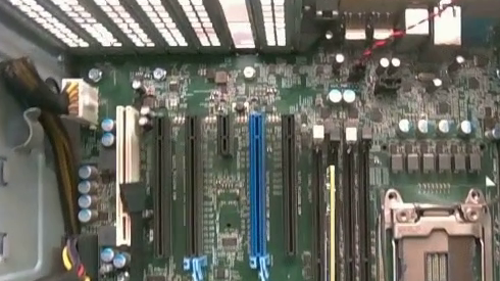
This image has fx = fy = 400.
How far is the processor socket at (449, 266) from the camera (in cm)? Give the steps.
Physical span ≈ 7.5 cm
Opposite edges: (379, 268), (491, 265)
Span in pixels = √((491 − 379)² + (268 − 265)²) = 112 px
Depth = focal length × physical span ÷ span in pixels = 400 × 7.5 ÷ 112 = 26.8 cm
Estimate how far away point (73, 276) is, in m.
0.20
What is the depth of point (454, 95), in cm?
27.1
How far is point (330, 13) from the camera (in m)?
0.24
